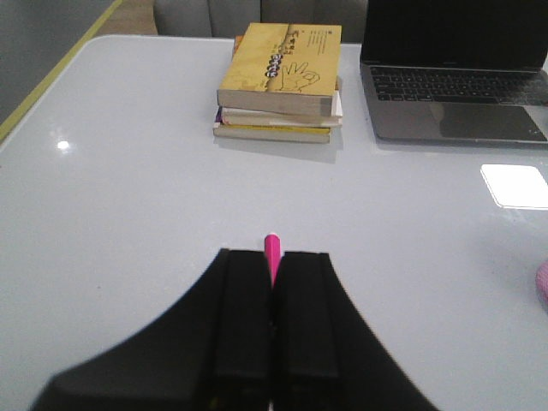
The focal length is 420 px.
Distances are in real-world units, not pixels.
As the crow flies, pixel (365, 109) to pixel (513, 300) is 13 in.
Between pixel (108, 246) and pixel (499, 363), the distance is 14 in.
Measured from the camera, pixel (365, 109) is 24 in away.
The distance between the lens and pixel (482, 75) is 27 in.
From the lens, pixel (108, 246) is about 16 in away.
